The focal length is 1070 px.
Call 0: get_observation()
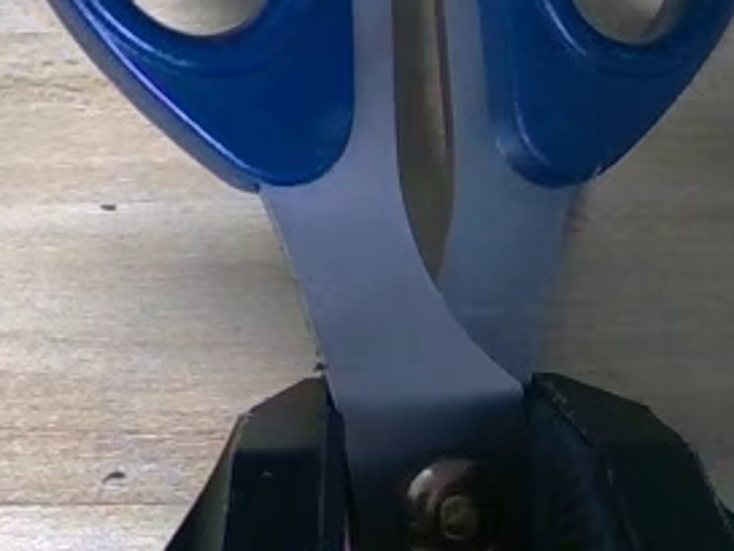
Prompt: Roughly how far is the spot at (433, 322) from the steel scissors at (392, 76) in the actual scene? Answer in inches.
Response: About 0.9 inches.

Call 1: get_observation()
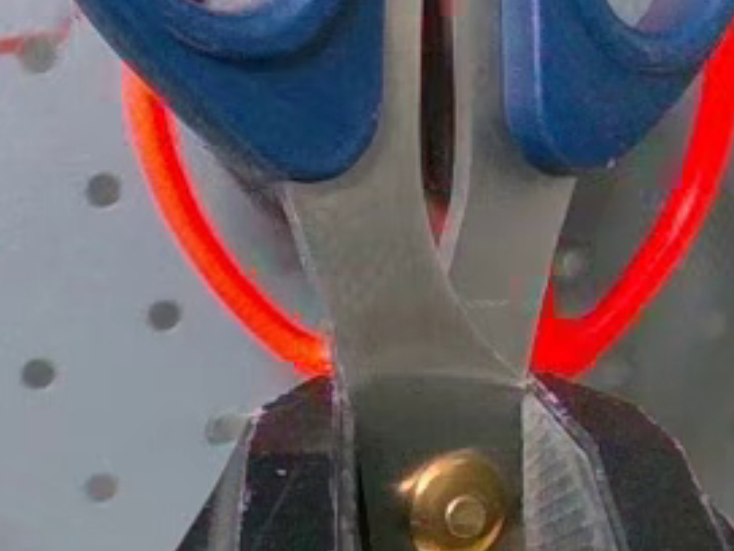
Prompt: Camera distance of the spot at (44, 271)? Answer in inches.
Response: Roughly 7.8 inches from the viewpoint.

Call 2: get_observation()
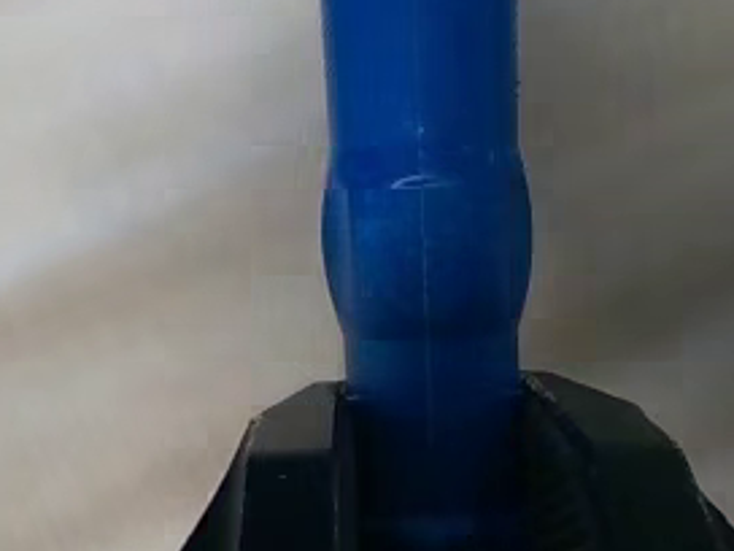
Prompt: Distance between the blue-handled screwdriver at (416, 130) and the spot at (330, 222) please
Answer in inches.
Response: That's roughly 0.5 inches.

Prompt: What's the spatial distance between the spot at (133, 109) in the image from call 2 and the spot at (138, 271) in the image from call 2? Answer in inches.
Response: Roughly 1.2 inches.

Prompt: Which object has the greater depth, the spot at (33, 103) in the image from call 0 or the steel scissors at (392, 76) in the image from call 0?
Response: That's the spot at (33, 103) in the image from call 0.

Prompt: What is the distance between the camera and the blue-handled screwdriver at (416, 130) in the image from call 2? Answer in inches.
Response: Maybe 3.5 inches.

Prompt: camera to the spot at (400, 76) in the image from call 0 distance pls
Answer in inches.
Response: That's 4.1 inches.

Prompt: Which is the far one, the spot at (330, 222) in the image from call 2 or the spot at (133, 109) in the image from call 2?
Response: The spot at (133, 109) in the image from call 2, I'd say.

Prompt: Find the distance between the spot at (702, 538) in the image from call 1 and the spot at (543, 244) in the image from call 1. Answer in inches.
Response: Best guess: 1.2 inches.

